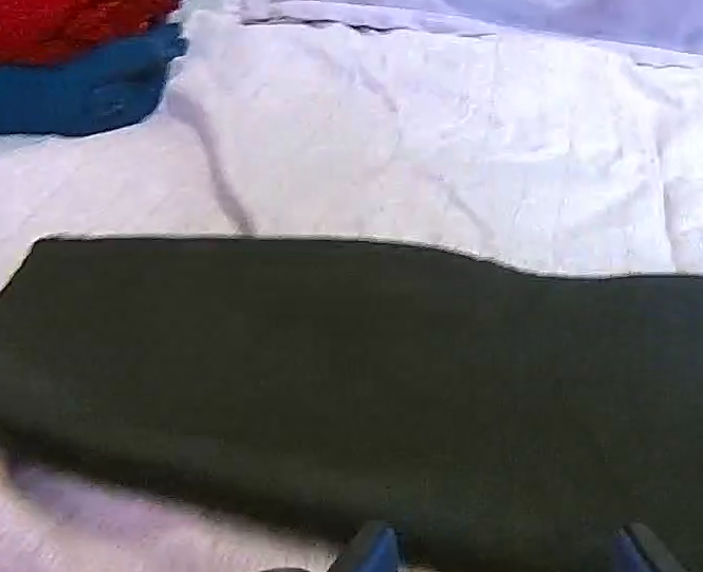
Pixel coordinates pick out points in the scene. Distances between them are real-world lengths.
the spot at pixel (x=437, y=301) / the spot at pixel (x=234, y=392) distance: 10 cm.
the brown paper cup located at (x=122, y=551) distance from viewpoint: No brown paper cup in view.
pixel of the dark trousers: (x=627, y=405)
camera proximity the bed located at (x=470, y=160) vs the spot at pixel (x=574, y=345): The spot at pixel (x=574, y=345).
